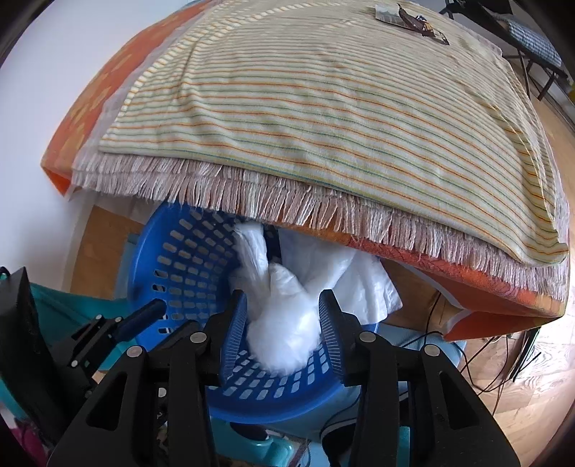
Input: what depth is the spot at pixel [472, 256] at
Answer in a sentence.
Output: The camera sees the spot at pixel [472, 256] at a depth of 10.5 cm.
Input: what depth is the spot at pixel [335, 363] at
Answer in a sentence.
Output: The camera sees the spot at pixel [335, 363] at a depth of 7.6 cm.
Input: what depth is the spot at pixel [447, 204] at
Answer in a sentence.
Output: The camera sees the spot at pixel [447, 204] at a depth of 11.2 cm.
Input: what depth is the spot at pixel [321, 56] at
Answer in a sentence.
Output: The camera sees the spot at pixel [321, 56] at a depth of 15.1 cm.
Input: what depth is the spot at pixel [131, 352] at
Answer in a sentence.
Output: The camera sees the spot at pixel [131, 352] at a depth of 6.1 cm.
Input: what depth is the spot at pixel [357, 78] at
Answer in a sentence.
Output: The camera sees the spot at pixel [357, 78] at a depth of 13.9 cm.
